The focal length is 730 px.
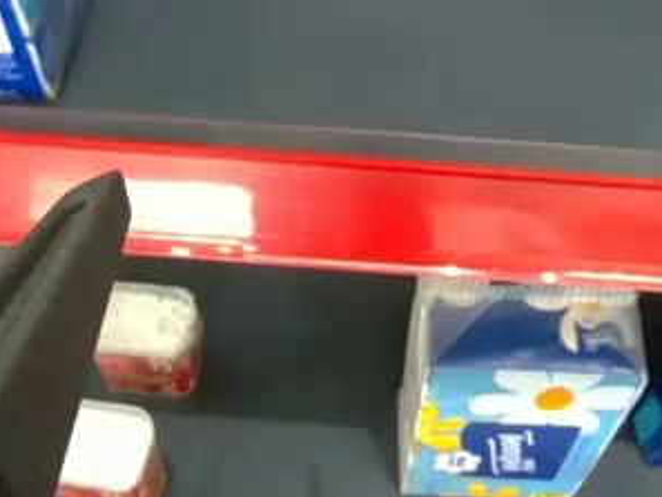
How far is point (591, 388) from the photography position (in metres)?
0.458

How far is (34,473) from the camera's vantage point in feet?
0.284

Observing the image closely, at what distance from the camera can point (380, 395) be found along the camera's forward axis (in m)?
0.647

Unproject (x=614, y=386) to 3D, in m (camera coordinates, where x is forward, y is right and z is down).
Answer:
(0.455, 0.178, 0.087)

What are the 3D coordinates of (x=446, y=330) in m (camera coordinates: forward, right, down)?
(0.462, 0.074, 0.052)

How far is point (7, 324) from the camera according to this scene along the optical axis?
0.089 metres

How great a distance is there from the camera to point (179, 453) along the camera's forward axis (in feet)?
2.060

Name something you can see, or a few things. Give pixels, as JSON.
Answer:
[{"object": "blue-white carton", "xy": [529, 413]}]

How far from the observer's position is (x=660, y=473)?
0.616m

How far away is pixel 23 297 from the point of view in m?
0.092

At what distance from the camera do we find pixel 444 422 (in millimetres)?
502

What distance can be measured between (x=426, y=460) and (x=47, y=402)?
491mm
